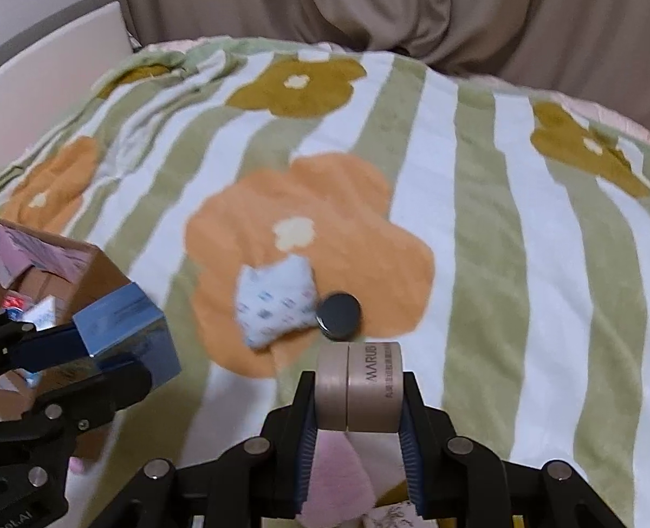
(1) How far are the beige round jar seen at (358, 385) and the green-striped flower blanket seen at (490, 201) from each other, in metres? Number only.
Solution: 0.310
(2) Tell me the distance from the viewpoint to point (317, 243). I need it in metres. Number only.
Solution: 0.321
(3) Can you estimate how far the dark round tin seen at (338, 314) is from the white-blue pouch seen at (276, 304), in metres? Number only.
Solution: 0.050
(4) What's the camera depth reading for the dark round tin seen at (338, 314), in metres? Number only.
Solution: 0.263
(5) Find the real distance, not the image one, between point (582, 218) and point (565, 125). I need it in metres. Number only.
Solution: 0.323
(6) Which is farther out, point (316, 214) or the white-blue pouch seen at (276, 304)?
Solution: point (316, 214)
(7) Report the depth value at point (401, 285). I need it in metres. Number only.
Solution: 0.289
